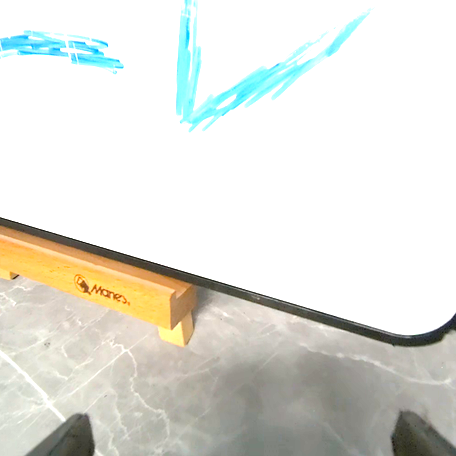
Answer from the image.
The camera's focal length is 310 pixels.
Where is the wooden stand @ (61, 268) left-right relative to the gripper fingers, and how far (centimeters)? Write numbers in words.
ten centimetres to the left
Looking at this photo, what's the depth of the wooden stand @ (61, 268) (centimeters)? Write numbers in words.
eighteen centimetres
